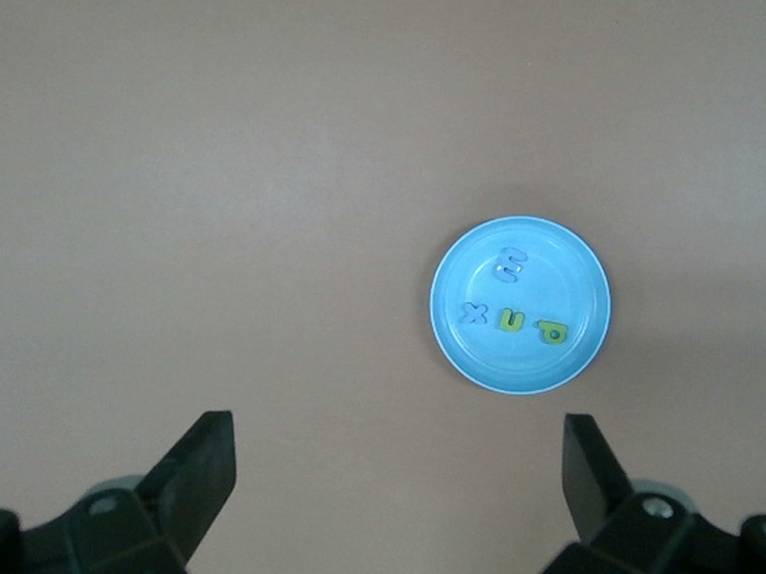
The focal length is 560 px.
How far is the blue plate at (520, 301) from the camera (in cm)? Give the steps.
Physical size ≈ 19.9 cm
Opposite edges: (431, 304), (609, 304)
Size in pixels = 609 − 431 = 178 px
Depth = focal length × physical size ÷ size in pixels = 560 × 19.9 ÷ 178 = 62.6 cm
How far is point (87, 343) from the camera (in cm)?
66.9
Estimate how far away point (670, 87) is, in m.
0.640
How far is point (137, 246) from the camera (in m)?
0.666
